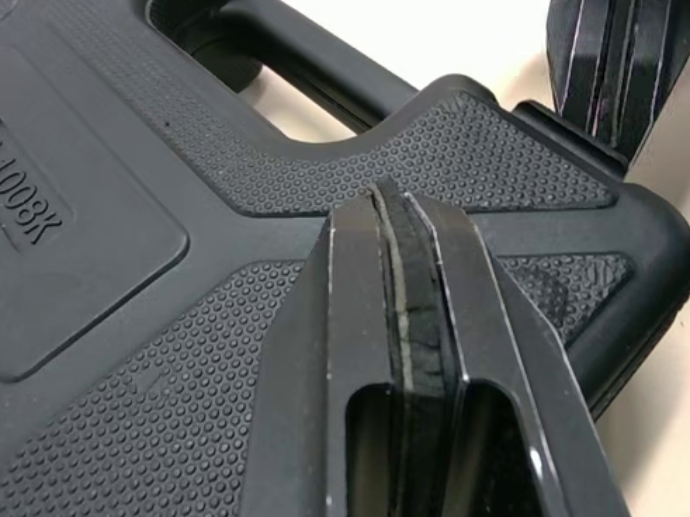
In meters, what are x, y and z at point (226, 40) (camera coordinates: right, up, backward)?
(-0.042, 0.078, -0.194)

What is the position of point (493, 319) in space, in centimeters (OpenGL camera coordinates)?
(1.7, -0.7, -6.1)

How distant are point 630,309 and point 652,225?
0.72 inches

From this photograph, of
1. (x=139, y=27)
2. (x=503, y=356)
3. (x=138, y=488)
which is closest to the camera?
(x=503, y=356)

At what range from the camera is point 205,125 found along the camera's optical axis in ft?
0.439

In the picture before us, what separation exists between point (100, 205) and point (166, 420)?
5.4 cm

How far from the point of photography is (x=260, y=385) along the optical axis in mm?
63

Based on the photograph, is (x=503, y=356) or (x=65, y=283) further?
(x=65, y=283)

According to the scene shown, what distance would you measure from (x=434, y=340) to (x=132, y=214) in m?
0.087

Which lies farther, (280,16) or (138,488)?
(280,16)

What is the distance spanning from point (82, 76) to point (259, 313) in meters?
0.091

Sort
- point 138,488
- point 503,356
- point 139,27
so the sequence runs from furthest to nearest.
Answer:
point 139,27
point 138,488
point 503,356

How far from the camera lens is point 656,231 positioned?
101 millimetres

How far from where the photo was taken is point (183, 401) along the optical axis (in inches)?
3.94

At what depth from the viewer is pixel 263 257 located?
4.41 inches

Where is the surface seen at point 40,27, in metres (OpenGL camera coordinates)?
(-0.089, 0.068, -0.162)

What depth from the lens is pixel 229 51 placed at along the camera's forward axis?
197mm

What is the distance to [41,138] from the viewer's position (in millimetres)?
140

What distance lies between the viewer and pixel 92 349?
0.358 feet

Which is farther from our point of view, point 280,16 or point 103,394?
point 280,16

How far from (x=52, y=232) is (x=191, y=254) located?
1.38 inches

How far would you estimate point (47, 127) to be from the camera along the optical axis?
141mm

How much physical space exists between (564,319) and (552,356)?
40 mm
